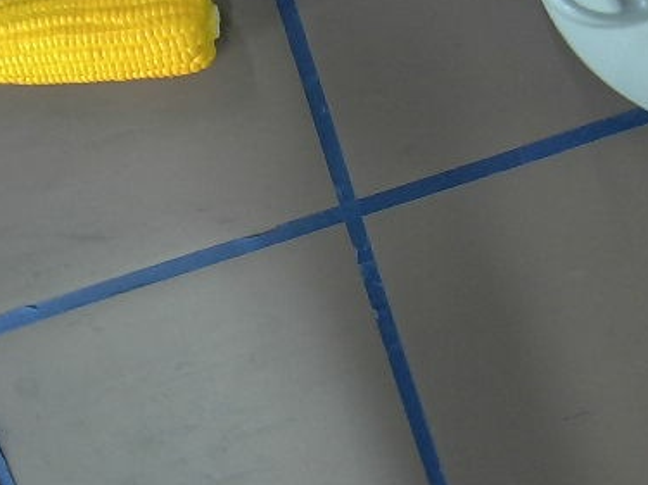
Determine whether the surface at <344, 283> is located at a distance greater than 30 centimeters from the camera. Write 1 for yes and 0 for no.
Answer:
1
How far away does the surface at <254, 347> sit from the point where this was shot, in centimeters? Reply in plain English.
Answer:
The estimated depth of the surface at <254, 347> from the camera is 45.2 centimeters.
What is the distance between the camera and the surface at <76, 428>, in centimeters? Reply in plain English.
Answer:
In camera coordinates, the surface at <76, 428> has a depth of 45.2 centimeters.
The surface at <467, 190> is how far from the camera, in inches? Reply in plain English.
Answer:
The surface at <467, 190> appears at a camera distance of 17.6 inches.
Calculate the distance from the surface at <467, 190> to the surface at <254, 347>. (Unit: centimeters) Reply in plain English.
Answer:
The surface at <254, 347> lies at a distance from the surface at <467, 190> of about 14.7 centimeters.
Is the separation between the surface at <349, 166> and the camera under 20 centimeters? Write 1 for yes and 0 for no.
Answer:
0
